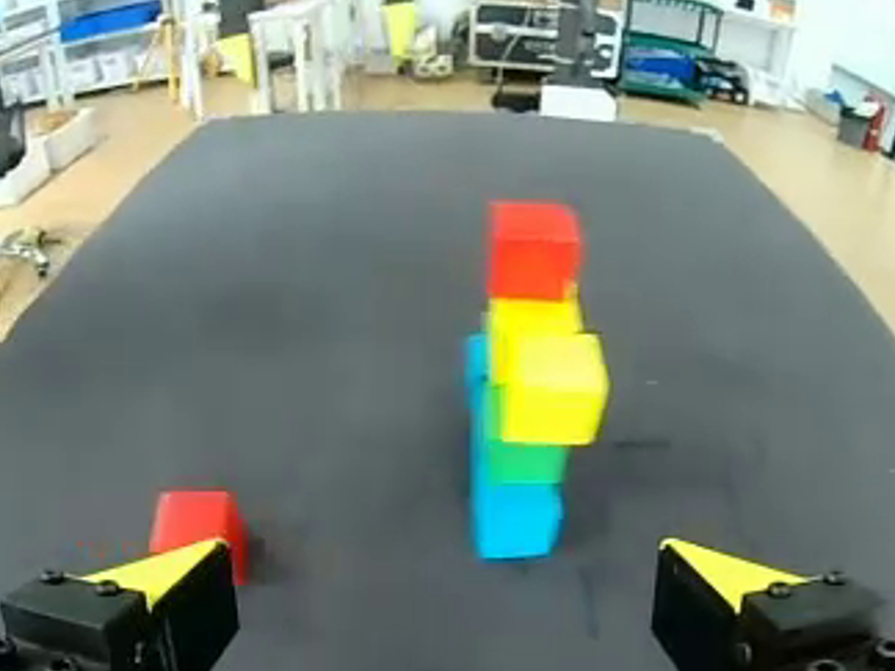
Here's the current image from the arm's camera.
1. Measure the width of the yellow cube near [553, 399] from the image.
3.6 centimeters
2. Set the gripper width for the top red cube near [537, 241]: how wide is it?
3.3 centimeters
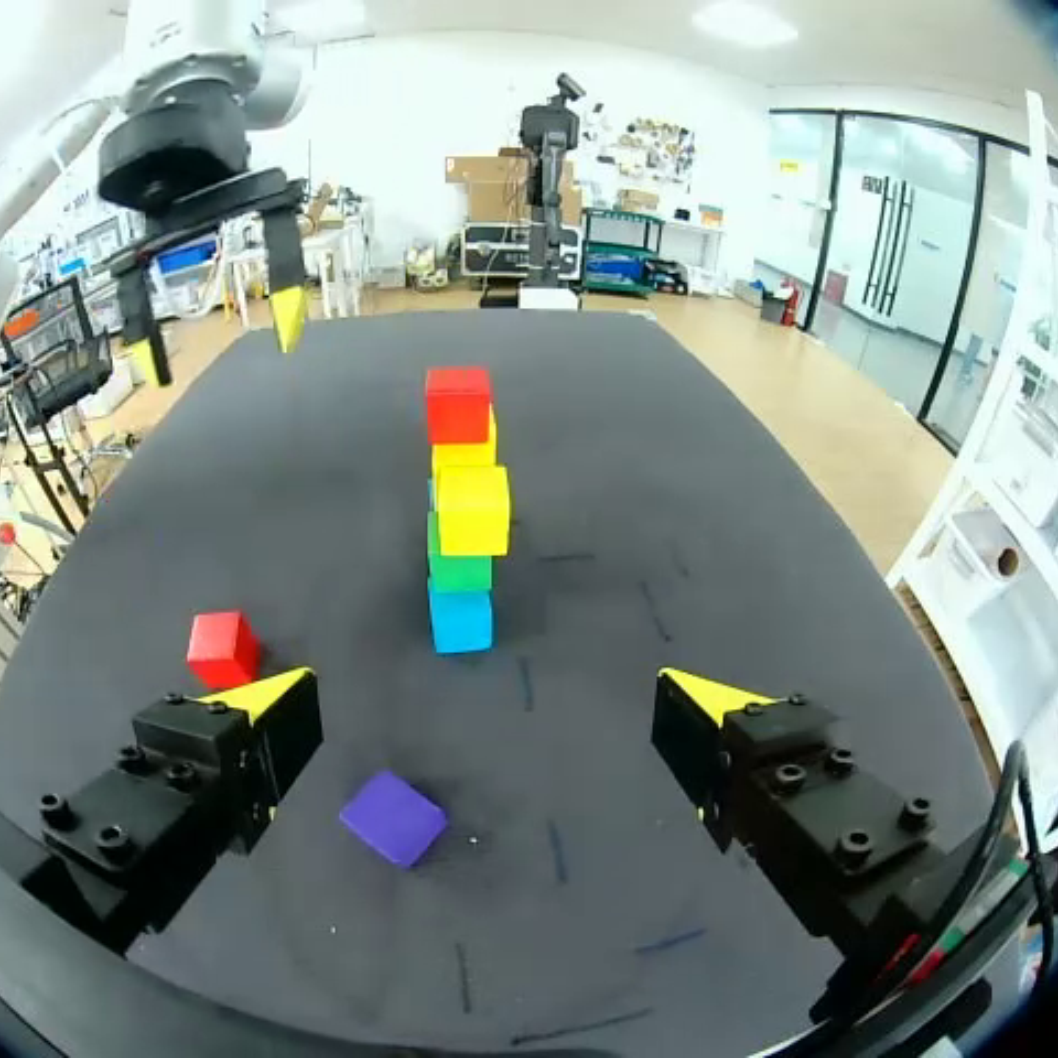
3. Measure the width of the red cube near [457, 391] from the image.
2.8 centimeters
